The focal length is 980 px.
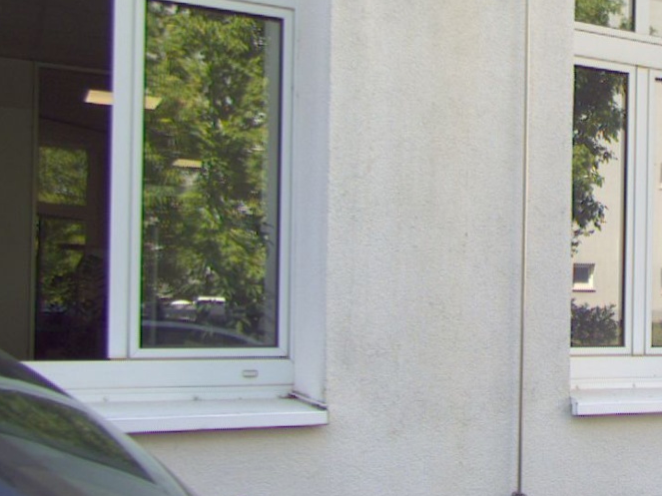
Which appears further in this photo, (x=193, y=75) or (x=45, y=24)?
(x=193, y=75)

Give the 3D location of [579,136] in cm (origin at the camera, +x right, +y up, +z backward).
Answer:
(180, 79, -698)

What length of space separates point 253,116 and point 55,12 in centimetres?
342

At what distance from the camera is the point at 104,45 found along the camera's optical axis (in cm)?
343

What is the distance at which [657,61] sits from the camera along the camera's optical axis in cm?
408

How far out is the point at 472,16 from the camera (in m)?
3.40

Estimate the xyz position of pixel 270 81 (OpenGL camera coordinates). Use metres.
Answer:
(-0.19, 0.56, -3.62)

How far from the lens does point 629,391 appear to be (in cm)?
391

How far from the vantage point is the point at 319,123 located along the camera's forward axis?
325cm

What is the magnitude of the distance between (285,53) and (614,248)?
152 cm

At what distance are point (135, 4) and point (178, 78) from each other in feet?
17.5

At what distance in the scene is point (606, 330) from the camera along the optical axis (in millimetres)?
3989

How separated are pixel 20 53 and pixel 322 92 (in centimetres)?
536

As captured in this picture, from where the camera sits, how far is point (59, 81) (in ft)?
30.2

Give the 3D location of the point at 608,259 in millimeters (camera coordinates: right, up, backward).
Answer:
(1146, -44, -3948)

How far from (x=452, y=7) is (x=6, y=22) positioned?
15.8 feet

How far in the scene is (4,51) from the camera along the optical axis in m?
8.03

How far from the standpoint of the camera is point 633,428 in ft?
11.5

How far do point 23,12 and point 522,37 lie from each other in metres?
4.50
